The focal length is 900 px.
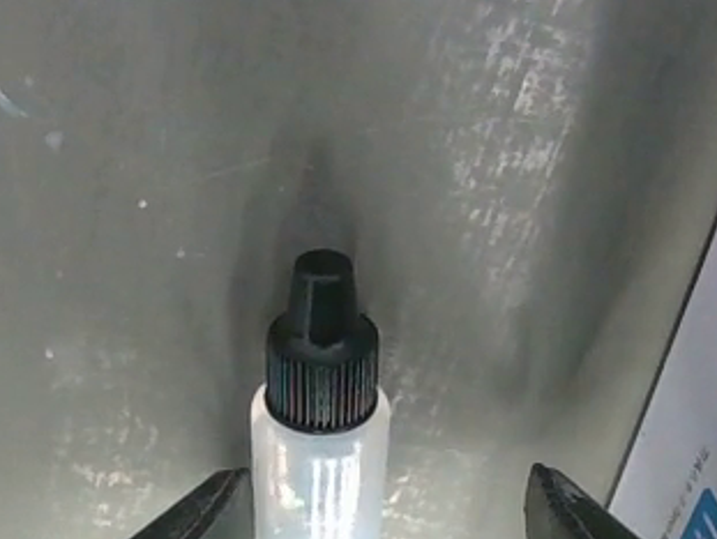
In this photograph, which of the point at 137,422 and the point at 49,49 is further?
the point at 137,422

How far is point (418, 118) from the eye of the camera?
12.1cm

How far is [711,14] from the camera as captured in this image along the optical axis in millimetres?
119

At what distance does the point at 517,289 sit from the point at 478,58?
37mm

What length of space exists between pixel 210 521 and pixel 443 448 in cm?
5.3

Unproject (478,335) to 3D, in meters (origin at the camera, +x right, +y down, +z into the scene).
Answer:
(0.019, 0.011, 0.141)

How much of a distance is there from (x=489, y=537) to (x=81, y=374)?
3.24 inches

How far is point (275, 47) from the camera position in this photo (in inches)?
4.49

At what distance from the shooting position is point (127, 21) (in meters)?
0.11

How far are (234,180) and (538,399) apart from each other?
0.06m

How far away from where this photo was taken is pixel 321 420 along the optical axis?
0.12 metres

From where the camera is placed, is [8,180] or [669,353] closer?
[8,180]

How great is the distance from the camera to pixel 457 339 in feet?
0.46

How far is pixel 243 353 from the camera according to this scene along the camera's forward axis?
0.450ft

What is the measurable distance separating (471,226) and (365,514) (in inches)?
1.87

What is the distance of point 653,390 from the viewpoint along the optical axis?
0.15m

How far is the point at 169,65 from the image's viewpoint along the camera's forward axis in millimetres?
113

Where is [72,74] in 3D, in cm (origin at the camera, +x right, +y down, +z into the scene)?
(-3.4, -2.3, 11.2)

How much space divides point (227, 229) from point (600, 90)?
5.4 cm

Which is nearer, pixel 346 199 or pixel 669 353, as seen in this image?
pixel 346 199

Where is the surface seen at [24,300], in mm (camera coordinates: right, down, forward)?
(-47, 5, 127)
